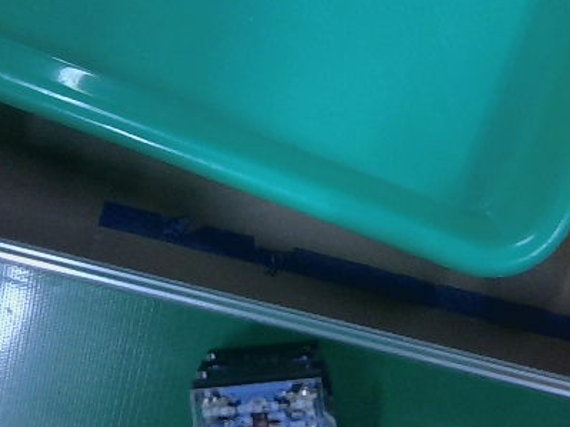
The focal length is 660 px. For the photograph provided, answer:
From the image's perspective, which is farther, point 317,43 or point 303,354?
point 317,43

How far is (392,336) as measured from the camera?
20.8 centimetres

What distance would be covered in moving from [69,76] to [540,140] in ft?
0.56

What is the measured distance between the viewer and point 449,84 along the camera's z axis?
24.7 cm

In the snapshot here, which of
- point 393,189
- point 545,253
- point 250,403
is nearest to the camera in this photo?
point 250,403

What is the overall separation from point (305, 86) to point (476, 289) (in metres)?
0.10

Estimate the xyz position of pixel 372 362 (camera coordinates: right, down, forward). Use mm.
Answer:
(25, 43, 188)

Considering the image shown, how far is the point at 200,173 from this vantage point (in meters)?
0.23

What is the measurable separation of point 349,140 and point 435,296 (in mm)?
69

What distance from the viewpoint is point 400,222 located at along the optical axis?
0.739 feet

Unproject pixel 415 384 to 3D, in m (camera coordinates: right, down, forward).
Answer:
(0.037, 0.049, 0.189)

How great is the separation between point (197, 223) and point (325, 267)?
5.2 cm

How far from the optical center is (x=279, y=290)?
0.836ft

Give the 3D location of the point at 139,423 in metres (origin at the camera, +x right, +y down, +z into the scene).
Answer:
(-0.042, 0.060, 0.188)

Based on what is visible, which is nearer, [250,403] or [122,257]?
[250,403]

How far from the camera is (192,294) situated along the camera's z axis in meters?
0.19

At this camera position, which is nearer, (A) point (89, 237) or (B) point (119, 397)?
(B) point (119, 397)

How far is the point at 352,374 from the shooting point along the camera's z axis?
0.618 ft

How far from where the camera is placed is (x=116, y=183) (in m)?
0.25

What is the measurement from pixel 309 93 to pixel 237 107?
2.7 centimetres

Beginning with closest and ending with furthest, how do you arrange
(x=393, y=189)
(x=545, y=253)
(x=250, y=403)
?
(x=250, y=403) → (x=545, y=253) → (x=393, y=189)

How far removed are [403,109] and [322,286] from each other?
0.241 feet

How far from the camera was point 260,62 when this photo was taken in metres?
0.25
